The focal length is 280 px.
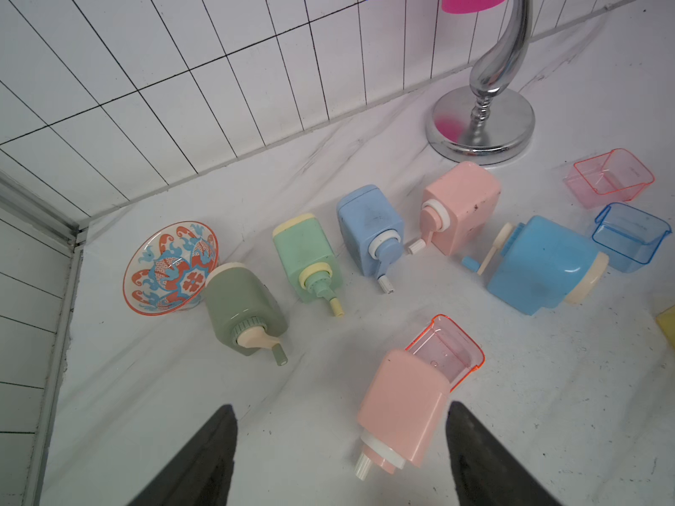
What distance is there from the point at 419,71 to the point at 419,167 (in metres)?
0.22

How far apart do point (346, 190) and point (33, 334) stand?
48.9cm

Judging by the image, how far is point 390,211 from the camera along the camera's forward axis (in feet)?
0.96

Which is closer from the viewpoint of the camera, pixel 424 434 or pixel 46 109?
pixel 424 434

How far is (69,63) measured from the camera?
0.35m

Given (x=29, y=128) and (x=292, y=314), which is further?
(x=29, y=128)

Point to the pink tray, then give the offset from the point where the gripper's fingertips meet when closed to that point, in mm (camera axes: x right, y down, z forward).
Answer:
[447, 350], offset (113, 42, 196)

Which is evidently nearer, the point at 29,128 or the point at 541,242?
the point at 541,242

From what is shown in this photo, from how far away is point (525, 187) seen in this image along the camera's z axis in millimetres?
374

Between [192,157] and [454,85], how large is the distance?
1.531 feet

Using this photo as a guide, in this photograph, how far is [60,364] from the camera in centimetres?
36.6

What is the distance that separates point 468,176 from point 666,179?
0.27 metres

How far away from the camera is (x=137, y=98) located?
0.40m

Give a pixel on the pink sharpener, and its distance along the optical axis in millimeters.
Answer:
(400, 411), 204 millimeters

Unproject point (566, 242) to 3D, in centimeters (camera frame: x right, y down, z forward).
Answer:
(19.1, -0.8, 24.3)

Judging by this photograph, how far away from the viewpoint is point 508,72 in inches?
13.91

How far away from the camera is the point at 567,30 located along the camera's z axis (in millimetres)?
526

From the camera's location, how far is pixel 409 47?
48.1 centimetres

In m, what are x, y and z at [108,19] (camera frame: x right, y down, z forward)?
(-0.272, -0.259, 0.330)
